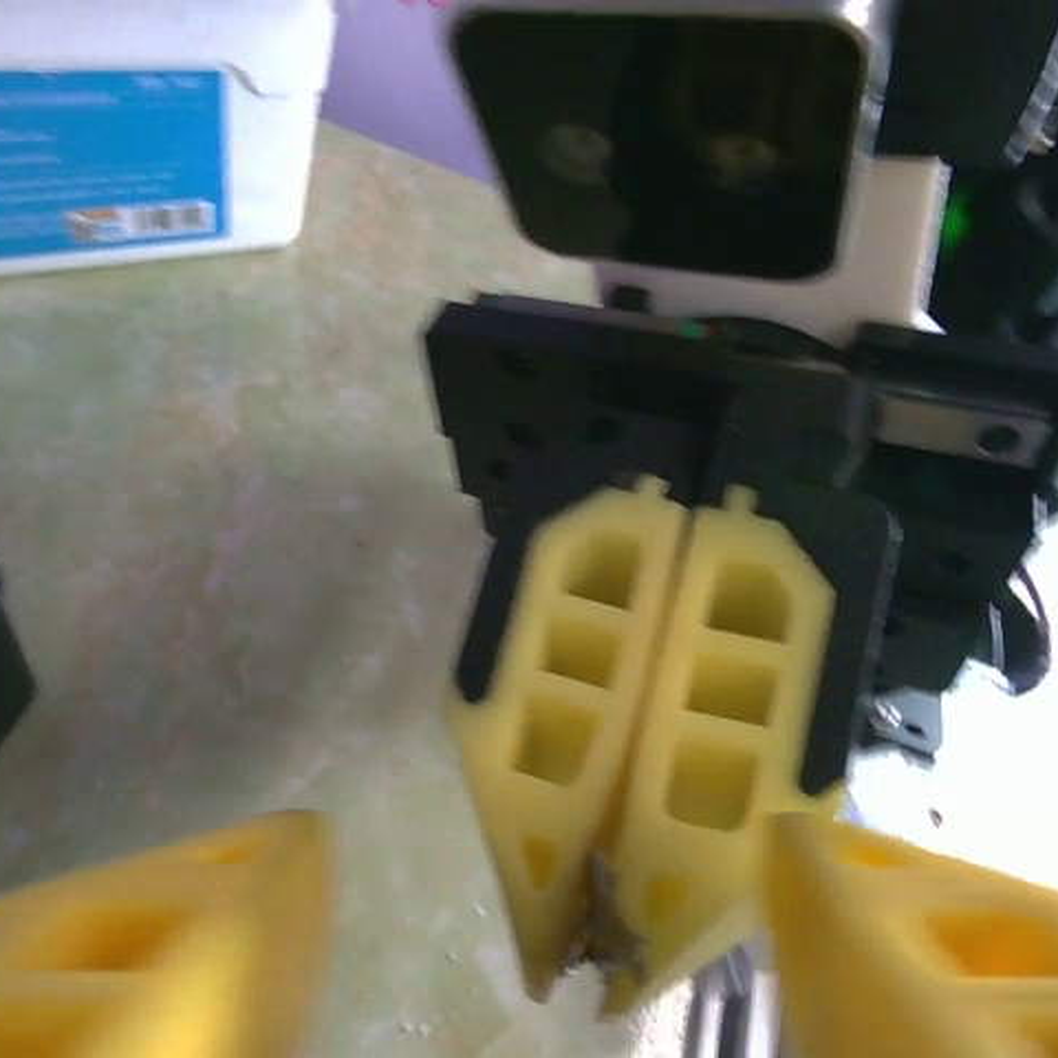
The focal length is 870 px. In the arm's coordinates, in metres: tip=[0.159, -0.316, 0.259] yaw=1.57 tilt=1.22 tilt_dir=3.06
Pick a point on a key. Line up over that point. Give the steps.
Key: pixel (605, 926)
Where the gripper would land: (517, 844)
Error right in the image ≈ 0.011 m
Error up in the image ≈ -0.008 m
Image right, in the arm's axes = (cos(yaw), sin(yaw)) = (cos(1.57), sin(1.57)) = (0.001, 1.000)
Image up, in the arm's axes = (-sin(yaw), cos(yaw)) = (-1.000, 0.001)
Move = error right * image right + error up * image up = 0.011 * (0.001, 1.000) + (-0.008) * (-1.000, 0.001) = (0.008, 0.011) m
New position = tip + move = (0.159, -0.316) + (0.008, 0.011) = (0.167, -0.305) m
Length of the move = sqrt(0.008^2 + 0.011^2) = 0.014 m
Lined up to begin with (within 0.02 m)? 0.014 < 0.02, so yes
